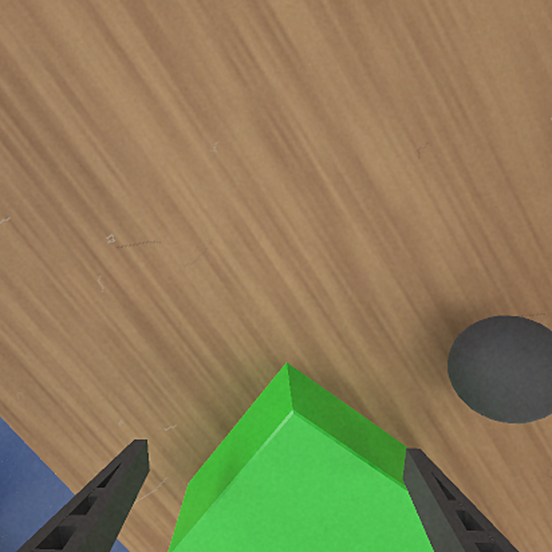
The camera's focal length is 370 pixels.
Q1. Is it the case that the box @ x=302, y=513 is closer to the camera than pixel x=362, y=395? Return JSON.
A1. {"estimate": true}

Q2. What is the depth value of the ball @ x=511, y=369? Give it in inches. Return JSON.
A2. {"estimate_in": 4.8}

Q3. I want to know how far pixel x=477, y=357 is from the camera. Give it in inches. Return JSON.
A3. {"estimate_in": 5.1}

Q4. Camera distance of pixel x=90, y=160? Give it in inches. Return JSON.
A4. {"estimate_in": 5.7}

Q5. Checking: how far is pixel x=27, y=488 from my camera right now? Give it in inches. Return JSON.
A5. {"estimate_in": 39.3}

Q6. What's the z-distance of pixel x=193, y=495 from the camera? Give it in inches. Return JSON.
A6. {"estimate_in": 5.8}

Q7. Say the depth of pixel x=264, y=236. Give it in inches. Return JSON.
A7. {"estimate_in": 5.9}

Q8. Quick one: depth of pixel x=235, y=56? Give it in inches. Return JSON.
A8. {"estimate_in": 5.5}

